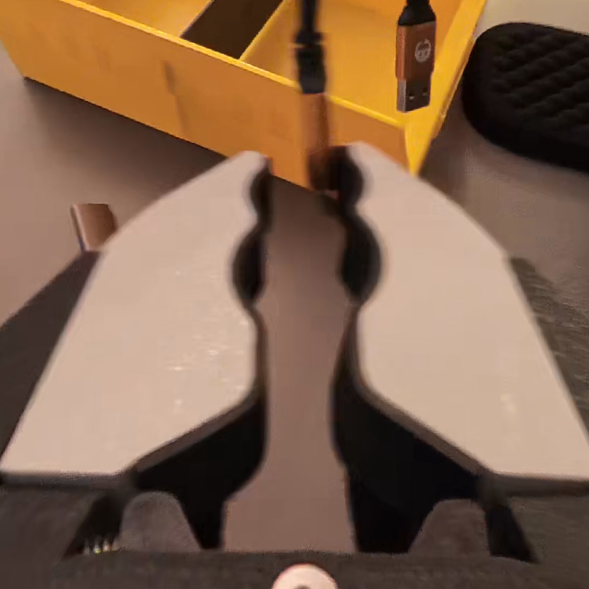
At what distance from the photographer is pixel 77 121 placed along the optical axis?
383 mm

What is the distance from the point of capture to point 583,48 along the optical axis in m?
0.408

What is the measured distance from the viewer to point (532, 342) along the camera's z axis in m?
0.081

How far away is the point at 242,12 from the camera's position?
369 millimetres

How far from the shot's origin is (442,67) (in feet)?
1.158

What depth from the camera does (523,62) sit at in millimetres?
402

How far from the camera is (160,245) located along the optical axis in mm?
96

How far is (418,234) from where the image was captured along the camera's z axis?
9.8cm

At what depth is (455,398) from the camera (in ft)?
0.244
